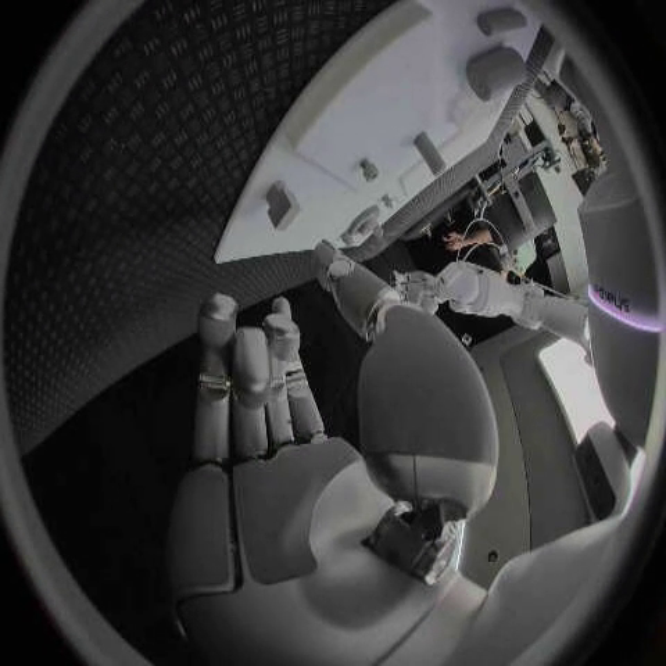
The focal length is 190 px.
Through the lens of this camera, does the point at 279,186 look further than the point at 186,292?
No

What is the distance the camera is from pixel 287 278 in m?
0.352

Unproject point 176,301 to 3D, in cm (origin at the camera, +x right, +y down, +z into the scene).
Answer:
(-15.5, -2.5, 15.4)

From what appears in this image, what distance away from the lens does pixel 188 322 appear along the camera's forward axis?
205 mm

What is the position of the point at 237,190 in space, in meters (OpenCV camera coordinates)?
(-0.063, -0.079, 0.107)

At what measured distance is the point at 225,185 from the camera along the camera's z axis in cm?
9.6

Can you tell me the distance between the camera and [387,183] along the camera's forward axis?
0.757 feet

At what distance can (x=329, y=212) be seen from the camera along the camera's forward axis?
0.712 ft

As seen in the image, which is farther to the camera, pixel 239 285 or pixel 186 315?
pixel 239 285

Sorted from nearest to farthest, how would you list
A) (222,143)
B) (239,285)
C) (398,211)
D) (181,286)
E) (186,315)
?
(222,143), (181,286), (186,315), (239,285), (398,211)

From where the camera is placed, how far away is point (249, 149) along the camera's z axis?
8.5 cm

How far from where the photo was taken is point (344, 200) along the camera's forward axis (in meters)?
0.209

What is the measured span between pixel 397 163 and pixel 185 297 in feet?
0.826

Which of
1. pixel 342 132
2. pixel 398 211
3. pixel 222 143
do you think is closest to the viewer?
pixel 222 143

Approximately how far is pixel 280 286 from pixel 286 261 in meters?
0.094

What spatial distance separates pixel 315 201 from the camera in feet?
0.574

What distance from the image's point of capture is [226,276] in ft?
0.637

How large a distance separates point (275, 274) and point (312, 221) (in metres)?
0.110

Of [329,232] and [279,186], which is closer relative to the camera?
[279,186]

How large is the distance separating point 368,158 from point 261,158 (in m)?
0.093

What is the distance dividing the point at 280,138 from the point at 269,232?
94 mm

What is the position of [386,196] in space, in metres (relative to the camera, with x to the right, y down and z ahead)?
(0.093, -0.175, 0.262)

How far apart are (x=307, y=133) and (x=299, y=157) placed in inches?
1.20
